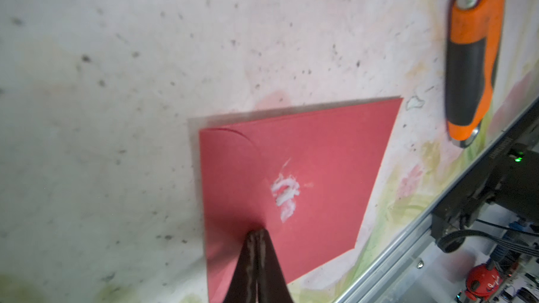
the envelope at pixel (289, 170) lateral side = Right
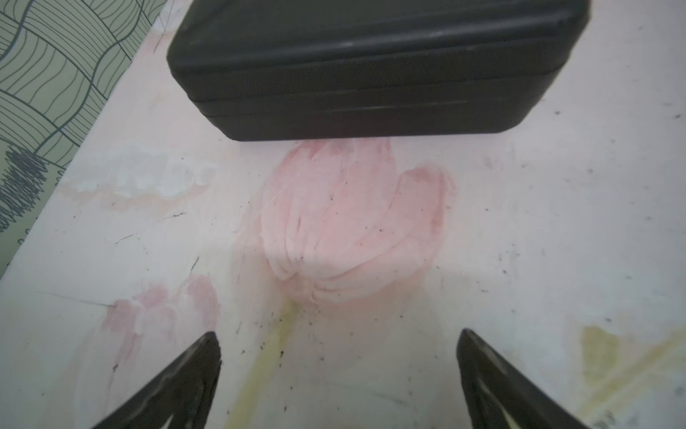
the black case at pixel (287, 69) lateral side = Left
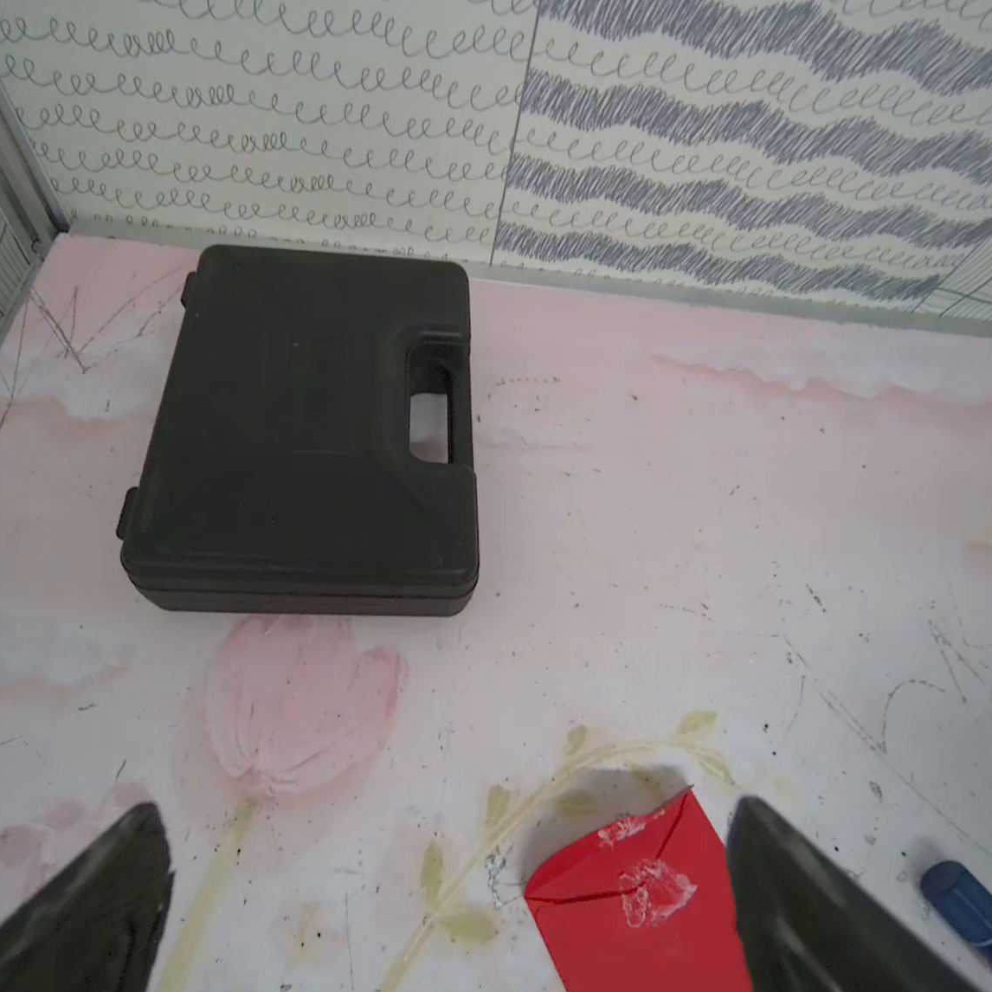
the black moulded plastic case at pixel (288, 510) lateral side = Left
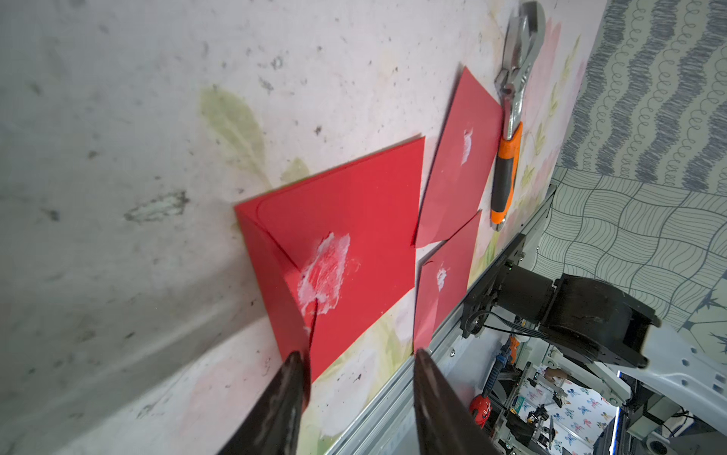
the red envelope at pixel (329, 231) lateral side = Left
